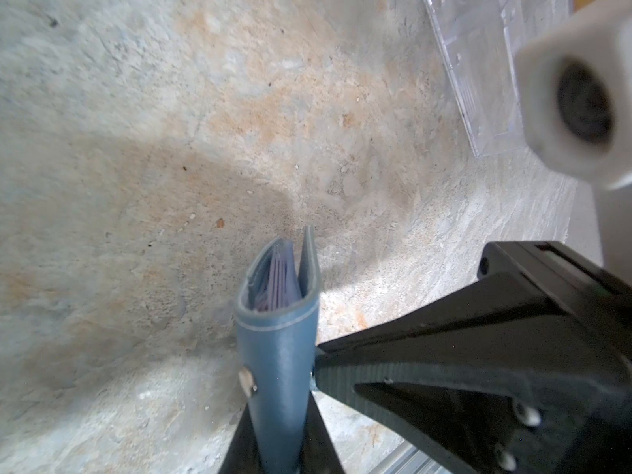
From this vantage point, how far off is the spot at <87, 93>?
approximately 76 millimetres
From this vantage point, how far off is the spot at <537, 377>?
approximately 76 millimetres
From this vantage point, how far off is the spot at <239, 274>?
approximately 119 millimetres
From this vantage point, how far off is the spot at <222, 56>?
approximately 103 millimetres
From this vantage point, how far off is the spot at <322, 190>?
approximately 146 millimetres
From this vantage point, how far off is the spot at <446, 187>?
approximately 232 millimetres
